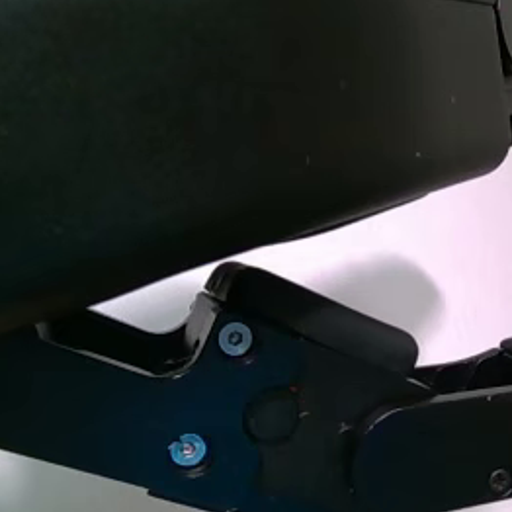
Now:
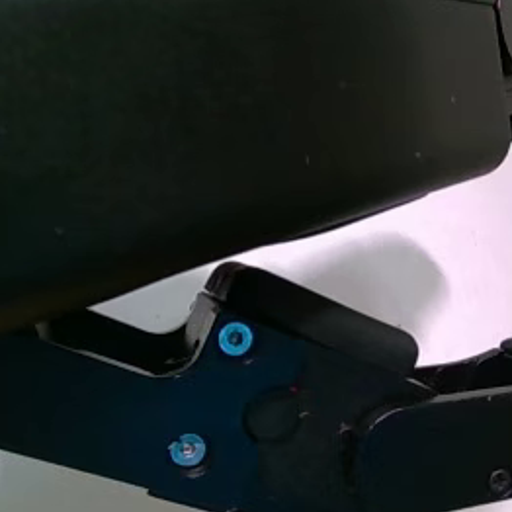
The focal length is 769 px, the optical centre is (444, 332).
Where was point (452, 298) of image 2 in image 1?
[448, 315]
